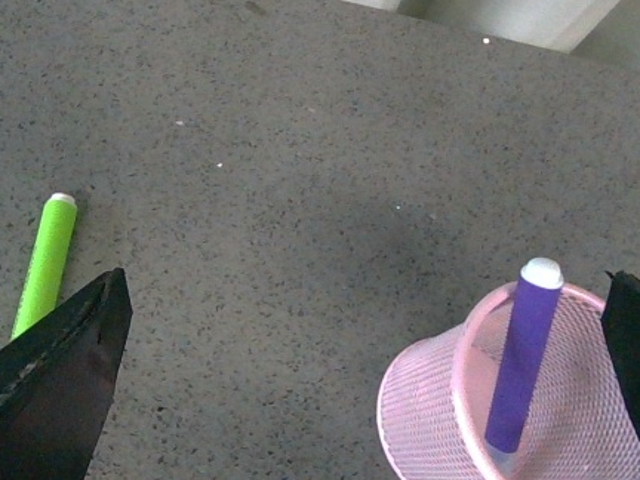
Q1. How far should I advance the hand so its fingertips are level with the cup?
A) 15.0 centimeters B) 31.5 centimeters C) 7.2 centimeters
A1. C)

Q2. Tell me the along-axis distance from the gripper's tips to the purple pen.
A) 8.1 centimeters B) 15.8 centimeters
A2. A)

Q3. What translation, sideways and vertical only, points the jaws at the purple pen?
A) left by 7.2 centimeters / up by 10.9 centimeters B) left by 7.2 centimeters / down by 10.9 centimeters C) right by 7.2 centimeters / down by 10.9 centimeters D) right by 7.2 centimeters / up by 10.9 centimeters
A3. C)

